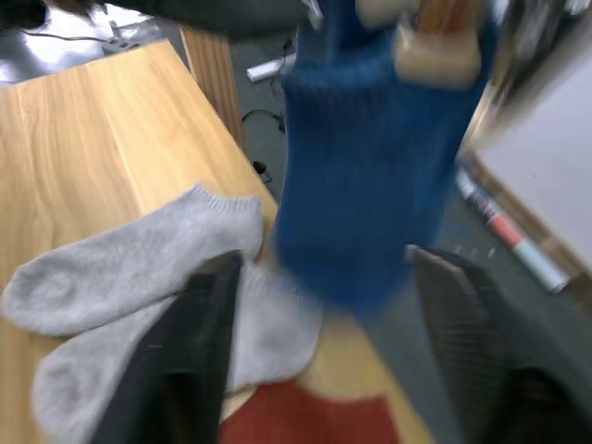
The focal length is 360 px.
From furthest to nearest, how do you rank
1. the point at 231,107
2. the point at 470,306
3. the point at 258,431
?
the point at 231,107, the point at 258,431, the point at 470,306

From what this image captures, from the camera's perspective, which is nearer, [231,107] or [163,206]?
[163,206]

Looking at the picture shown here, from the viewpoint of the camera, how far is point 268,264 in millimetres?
274

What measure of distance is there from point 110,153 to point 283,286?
0.788 ft

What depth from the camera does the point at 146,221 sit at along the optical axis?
0.30 metres

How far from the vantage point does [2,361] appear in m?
0.25

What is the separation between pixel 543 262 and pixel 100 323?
43.89 inches

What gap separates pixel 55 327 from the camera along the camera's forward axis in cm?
24.6

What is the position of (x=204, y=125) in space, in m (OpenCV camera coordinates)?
(-0.097, -0.100, 0.384)

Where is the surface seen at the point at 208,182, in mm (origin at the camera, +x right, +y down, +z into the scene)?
(-82, -34, 336)

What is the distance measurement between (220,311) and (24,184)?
371 millimetres

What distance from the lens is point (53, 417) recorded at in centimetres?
21.9

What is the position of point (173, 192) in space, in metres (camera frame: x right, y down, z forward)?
(-0.113, -0.024, 0.331)

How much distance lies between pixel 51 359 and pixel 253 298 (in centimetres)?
13.8

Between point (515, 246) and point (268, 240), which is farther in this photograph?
point (515, 246)

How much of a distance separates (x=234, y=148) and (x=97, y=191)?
0.14 m

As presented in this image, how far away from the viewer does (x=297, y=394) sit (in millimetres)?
225

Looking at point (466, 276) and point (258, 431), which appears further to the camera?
point (258, 431)

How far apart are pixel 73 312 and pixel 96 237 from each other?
6.4 cm

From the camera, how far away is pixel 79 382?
228mm

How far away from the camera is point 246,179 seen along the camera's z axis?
0.33 metres

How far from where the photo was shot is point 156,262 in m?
0.28

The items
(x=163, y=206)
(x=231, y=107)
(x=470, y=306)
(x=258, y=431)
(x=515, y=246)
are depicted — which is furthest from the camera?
(x=515, y=246)
